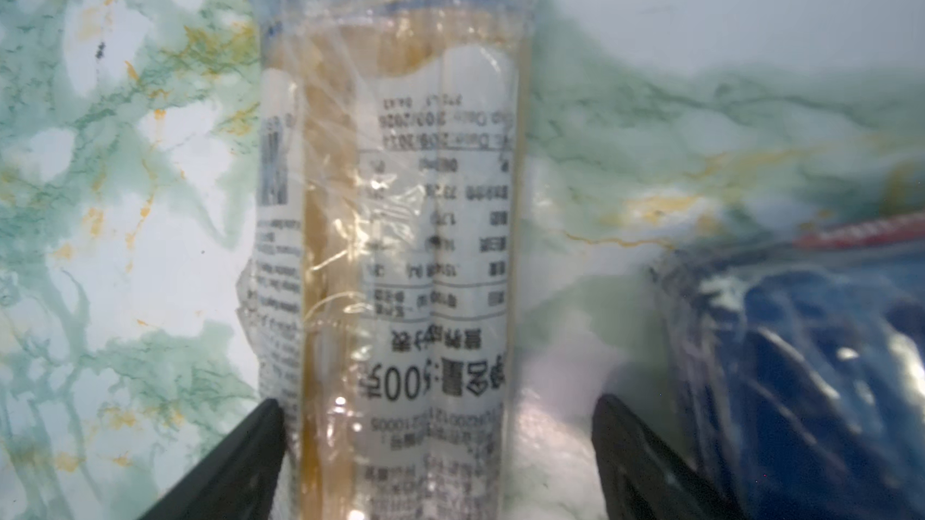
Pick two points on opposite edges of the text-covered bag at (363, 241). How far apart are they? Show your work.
Physical span ≈ 6.7 cm
Opposite edges: (256, 239), (515, 244)
Span in the image = √((515 − 256)² + (244 − 239)²) = 259 px
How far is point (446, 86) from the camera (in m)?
0.078
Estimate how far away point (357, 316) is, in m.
0.085
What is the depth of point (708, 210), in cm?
8.5
